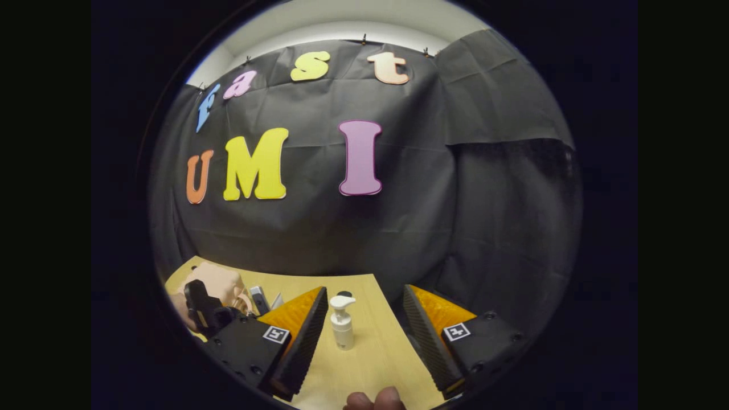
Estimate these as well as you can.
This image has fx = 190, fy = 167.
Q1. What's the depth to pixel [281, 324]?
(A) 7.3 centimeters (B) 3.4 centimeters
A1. A

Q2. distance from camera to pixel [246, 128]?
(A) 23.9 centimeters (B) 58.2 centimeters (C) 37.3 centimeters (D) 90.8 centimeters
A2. B

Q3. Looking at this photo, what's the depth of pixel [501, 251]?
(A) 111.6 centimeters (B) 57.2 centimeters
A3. B

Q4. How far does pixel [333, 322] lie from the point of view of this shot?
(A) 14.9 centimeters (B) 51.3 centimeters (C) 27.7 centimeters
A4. C

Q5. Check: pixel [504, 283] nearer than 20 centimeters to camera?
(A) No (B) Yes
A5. A

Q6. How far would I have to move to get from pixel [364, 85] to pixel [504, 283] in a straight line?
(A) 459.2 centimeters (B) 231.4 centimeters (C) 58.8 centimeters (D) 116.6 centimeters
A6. D

